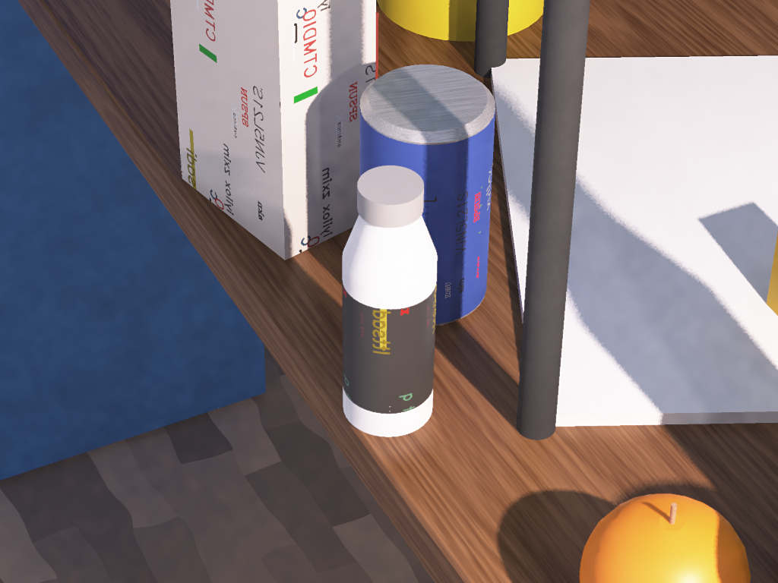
The depth of the bottle at (389, 306) is 1.0 m.
Taking depth into account, the spot at (499, 119) and the bottle at (389, 306) are 0.3 m apart.
The real-world distance between the spot at (333, 456) and the can at (450, 164) is approximately 1.2 m.
Looking through the camera, the can at (450, 164) is about 1.0 m away.
Checking the spot at (329, 10) against the spot at (517, 5), the farther from the camera turns out to be the spot at (517, 5).
The z-distance from the camera to the spot at (499, 119) is 1.2 m.
